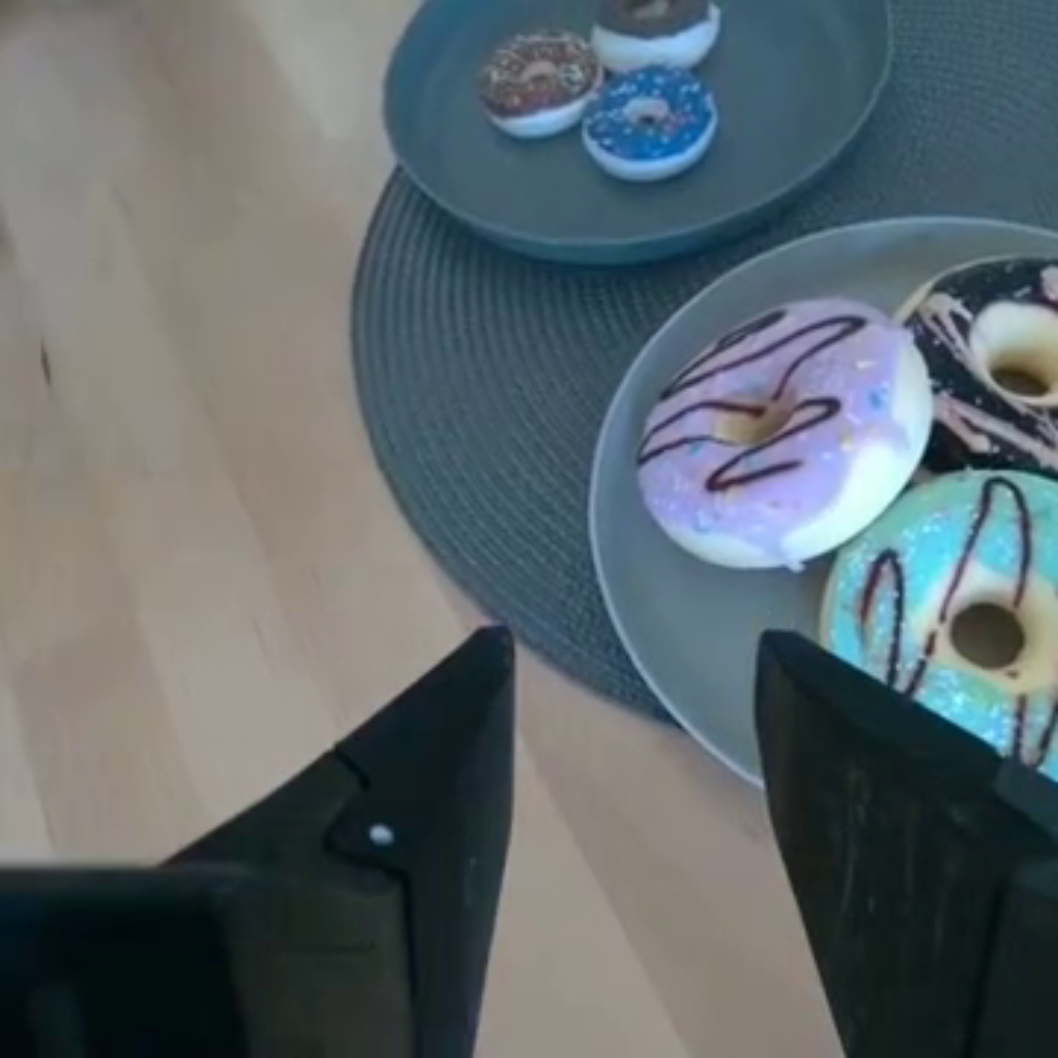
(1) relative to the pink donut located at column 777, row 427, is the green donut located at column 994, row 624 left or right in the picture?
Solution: Right.
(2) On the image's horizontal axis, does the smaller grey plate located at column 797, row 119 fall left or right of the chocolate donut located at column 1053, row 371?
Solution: Left.
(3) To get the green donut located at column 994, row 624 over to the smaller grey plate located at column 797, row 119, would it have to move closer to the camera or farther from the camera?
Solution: Farther.
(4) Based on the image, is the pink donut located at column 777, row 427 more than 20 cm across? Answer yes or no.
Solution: No.
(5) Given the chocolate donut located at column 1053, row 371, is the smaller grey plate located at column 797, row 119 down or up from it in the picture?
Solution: Up.
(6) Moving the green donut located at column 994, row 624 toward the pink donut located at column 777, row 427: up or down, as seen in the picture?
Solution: Up.
